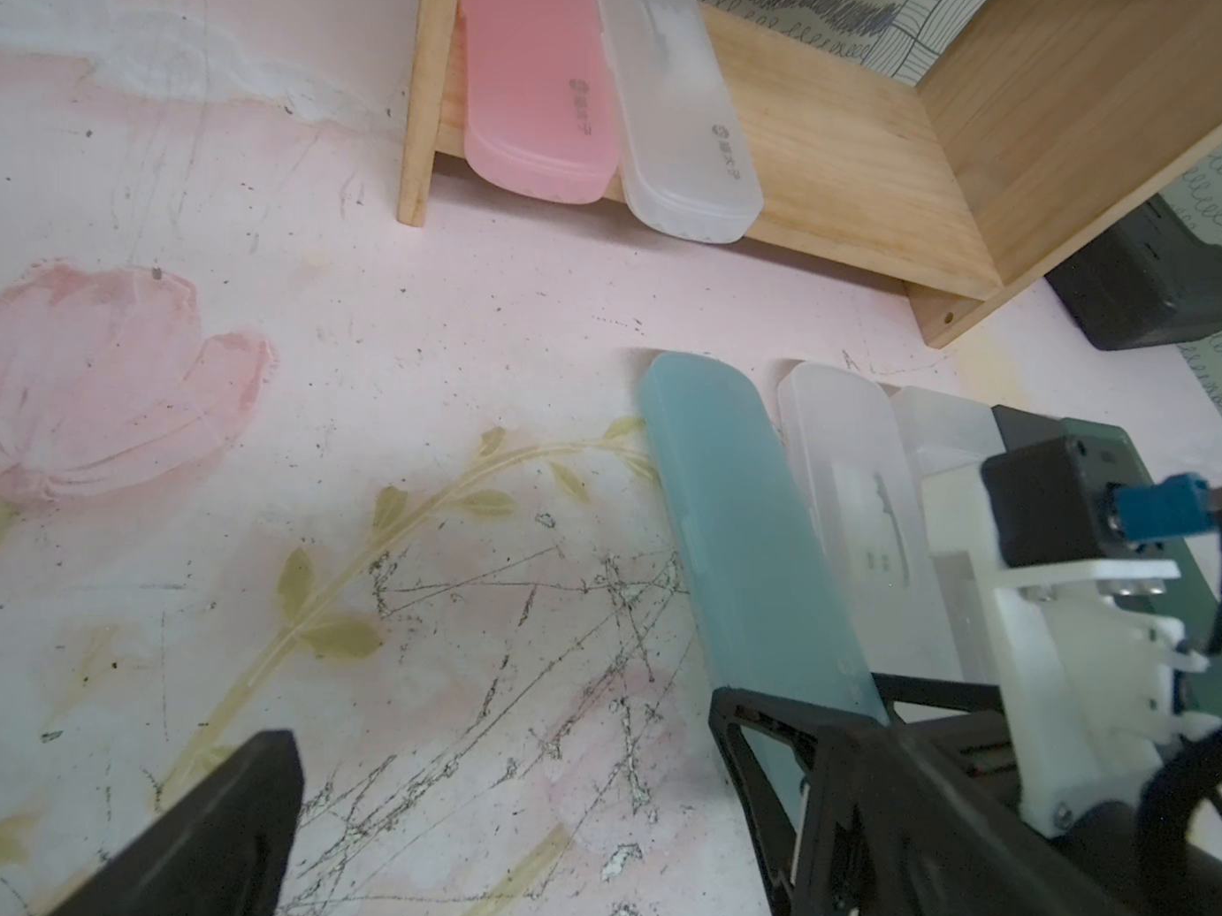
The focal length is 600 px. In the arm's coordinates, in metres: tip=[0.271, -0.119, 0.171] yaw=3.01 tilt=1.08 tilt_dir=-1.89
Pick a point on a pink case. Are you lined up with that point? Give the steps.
Pink case: pixel (541, 139)
Where the gripper would land if lowered vertically: (447, 808)
Gap right in the image ≈ 0.001 m
Gap up in the image ≈ 0.242 m
Image right, in the arm's axes = (cos(yaw), sin(yaw)) = (cos(3.01), sin(3.01)) = (-0.991, 0.131)
Image up, in the arm's axes = (-sin(yaw), cos(yaw)) = (-0.131, -0.991)
Move = gap right × image right + gap up × image up = 0.001 × (-0.991, 0.131) + 0.242 × (-0.131, -0.991) = (-0.033, -0.240) m
Goal = tip + move = (0.271, -0.119) + (-0.033, -0.240) = (0.238, -0.359) m
Length of the move = √((-0.033)² + (-0.240)²) = 0.242 m
Lined up (within 0.02 m)? 0.242 ≥ 0.02, so no
